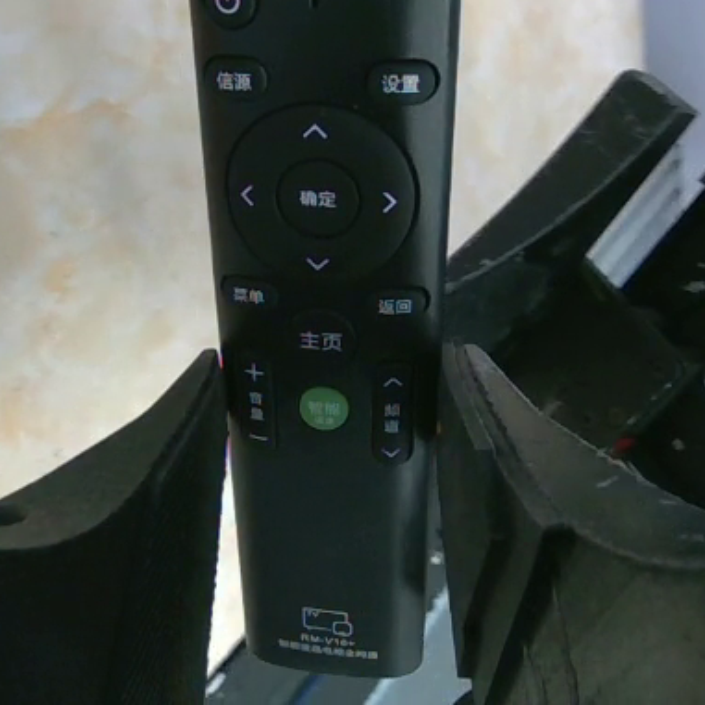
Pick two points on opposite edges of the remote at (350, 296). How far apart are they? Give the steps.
Actual size ≈ 3.7 cm
Edge pixels: (217, 296), (439, 296)
Size in the image = 439 - 217 = 222 px
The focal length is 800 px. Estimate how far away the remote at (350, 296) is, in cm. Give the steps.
Distance from the camera = focal length × actual size / size in the image = 800 × 3.7 / 222 = 13.3 cm
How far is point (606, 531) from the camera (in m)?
0.066
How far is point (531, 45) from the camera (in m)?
0.497
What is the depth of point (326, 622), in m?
0.160
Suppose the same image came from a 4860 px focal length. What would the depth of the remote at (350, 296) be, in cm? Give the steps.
Distance from the camera = focal length × actual size / size in the image = 4860 × 3.7 / 222 = 81.0 cm
